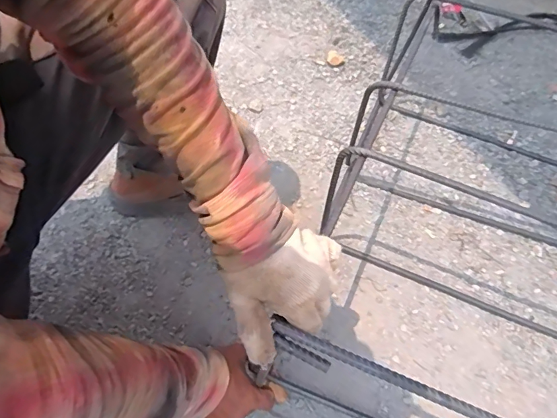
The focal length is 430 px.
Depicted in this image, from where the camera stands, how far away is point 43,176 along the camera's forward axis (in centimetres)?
42.1

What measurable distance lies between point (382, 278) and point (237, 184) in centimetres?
42.3

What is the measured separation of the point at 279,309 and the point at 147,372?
12.3 cm

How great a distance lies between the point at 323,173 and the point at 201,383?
473 mm

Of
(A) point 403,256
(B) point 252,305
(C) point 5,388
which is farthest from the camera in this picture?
(A) point 403,256

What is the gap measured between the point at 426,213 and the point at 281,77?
1.452 ft

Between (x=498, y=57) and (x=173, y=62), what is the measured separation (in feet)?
3.205

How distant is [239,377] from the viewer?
507mm

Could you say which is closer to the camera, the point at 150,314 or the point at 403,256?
the point at 150,314

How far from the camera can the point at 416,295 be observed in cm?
69.0

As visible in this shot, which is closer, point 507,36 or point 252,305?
point 252,305

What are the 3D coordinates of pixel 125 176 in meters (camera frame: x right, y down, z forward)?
(-0.241, -0.050, 0.690)

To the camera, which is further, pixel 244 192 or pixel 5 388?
pixel 244 192

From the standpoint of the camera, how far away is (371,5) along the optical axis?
1.100 meters

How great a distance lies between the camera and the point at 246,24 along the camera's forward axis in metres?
1.059

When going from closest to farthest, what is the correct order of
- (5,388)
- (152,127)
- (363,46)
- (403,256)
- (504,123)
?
1. (5,388)
2. (152,127)
3. (403,256)
4. (504,123)
5. (363,46)

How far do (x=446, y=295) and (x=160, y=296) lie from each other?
45.9cm

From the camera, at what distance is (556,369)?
0.628m

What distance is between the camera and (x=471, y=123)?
2.950 feet

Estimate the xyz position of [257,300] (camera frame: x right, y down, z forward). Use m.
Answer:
(-0.019, 0.082, 0.384)

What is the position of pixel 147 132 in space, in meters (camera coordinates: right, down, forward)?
(-0.105, -0.062, 0.352)

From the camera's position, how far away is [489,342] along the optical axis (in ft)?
2.141

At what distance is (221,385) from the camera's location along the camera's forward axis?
490 mm
